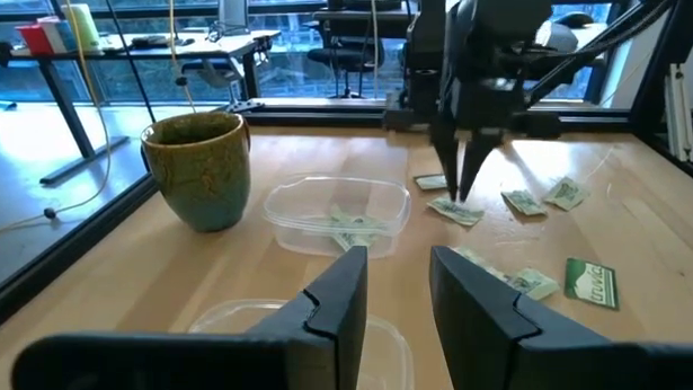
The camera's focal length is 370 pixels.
Quick one: point <41, 89> nearer the lens than point <274, 280>? Answer yes or no.
No
Say the depth of point <567, 173>.
49.2 centimetres
Seen from the camera, which is farther off, point <87, 198> or point <337, 151>?
Point <87, 198>
Relative to the camera, is point <672, 118> farther off than point <229, 218>? Answer yes or no.
Yes
What's the straight distance from point <229, 218> over to point <567, 173>?
44.4 centimetres
Calculate the distance from point <672, 118> to point <41, 89>.
466.5 centimetres
What is the Euclidean distance between point <274, 280> and point <87, 198>?
242.4 centimetres
